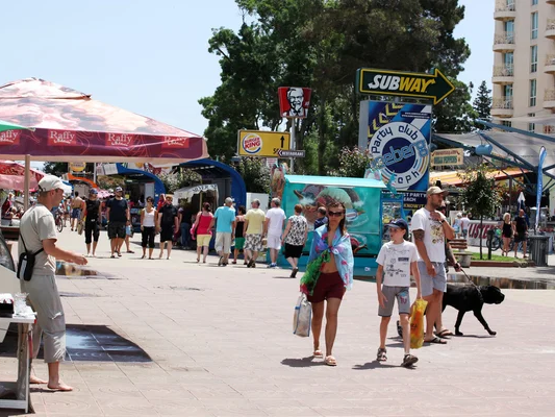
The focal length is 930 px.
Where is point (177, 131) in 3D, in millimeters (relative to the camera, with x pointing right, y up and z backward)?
(-1203, 921, -11136)

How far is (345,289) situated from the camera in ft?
30.9

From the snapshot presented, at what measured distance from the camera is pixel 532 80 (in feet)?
239

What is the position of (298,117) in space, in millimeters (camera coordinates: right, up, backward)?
(1017, 4452, -45263)

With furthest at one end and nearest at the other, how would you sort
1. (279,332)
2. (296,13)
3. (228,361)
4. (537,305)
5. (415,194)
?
(296,13) → (415,194) → (537,305) → (279,332) → (228,361)

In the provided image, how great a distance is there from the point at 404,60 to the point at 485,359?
39.8 m

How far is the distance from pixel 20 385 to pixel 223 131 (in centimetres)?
5587

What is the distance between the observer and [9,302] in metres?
6.36

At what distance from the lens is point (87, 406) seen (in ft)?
22.3

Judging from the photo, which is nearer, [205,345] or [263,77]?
[205,345]

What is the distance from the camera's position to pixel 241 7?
58.1 meters

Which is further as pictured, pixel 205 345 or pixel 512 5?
pixel 512 5

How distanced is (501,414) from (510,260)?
24.2m

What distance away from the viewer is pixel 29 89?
11655mm

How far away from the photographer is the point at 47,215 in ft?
23.5

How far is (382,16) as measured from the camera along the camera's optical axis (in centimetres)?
4659

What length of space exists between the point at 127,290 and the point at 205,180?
1895 cm

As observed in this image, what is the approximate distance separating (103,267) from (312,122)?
42.5 m

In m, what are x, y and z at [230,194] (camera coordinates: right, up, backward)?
(-1.56, 0.47, -30.89)

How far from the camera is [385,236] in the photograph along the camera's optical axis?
2403cm

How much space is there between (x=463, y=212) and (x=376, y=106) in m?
11.0

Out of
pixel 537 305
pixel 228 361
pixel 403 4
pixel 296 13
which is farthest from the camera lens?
pixel 296 13

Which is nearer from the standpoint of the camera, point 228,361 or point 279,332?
point 228,361
